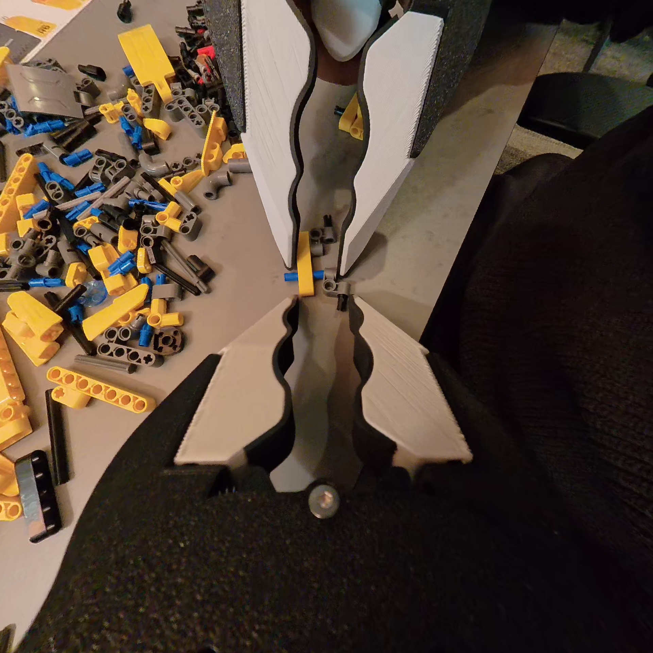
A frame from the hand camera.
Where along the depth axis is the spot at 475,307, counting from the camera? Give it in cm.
21.3cm
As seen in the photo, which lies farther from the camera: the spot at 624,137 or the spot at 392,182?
the spot at 624,137
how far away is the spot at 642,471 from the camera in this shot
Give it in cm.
11.2cm
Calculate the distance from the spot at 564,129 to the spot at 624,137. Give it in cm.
13.9cm
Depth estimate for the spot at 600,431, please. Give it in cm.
12.6cm
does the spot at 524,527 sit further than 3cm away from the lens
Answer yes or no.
yes
